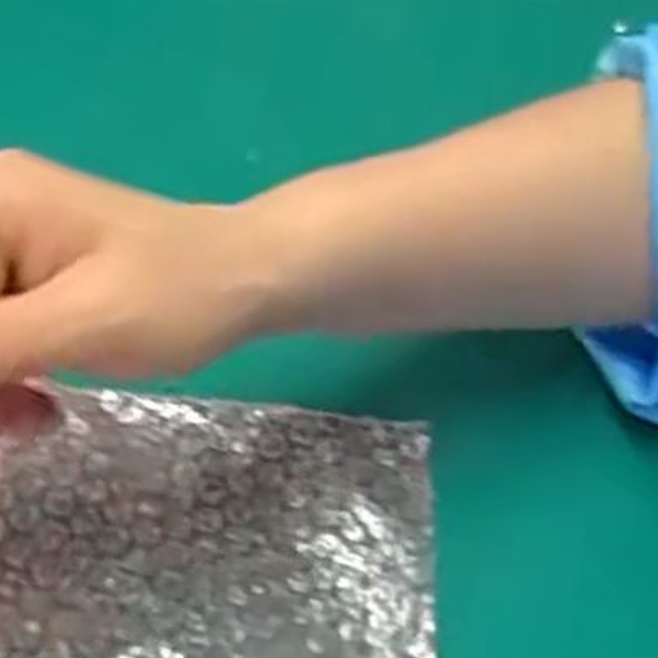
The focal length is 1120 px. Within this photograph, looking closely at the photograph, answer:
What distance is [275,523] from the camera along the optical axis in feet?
1.25

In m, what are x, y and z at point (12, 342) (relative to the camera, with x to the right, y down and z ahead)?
(-0.075, 0.003, 0.261)

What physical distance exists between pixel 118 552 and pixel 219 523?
37mm

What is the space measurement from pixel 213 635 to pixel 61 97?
0.48 m

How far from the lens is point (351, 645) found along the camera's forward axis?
0.36 meters

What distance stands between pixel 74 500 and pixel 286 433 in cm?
7.9

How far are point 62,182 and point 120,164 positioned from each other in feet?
1.65

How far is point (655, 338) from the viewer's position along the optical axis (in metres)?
0.41

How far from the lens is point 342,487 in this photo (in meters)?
0.39

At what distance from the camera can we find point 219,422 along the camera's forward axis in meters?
0.40

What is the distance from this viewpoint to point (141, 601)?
34.7 cm

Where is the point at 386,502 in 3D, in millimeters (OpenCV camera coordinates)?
(18, 57, 391)

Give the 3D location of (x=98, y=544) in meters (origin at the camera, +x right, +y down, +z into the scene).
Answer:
(-0.074, 0.068, 0.357)

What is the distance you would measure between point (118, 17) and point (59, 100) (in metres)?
0.10

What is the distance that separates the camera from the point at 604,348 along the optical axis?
42.0 centimetres

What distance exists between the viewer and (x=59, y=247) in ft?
0.90

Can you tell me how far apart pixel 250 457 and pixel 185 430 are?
25 mm

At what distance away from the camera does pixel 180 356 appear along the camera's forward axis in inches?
11.05
